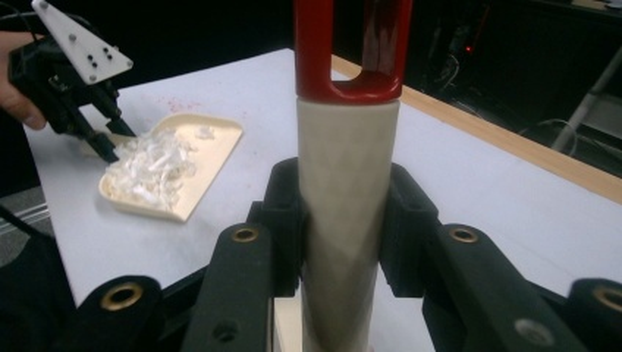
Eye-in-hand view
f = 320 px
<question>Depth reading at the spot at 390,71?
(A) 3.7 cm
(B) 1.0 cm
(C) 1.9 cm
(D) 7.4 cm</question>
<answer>D</answer>
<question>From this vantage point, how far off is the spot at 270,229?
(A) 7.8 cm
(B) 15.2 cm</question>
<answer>A</answer>
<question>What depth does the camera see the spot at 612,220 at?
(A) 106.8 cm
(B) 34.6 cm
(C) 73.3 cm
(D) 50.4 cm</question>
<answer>B</answer>
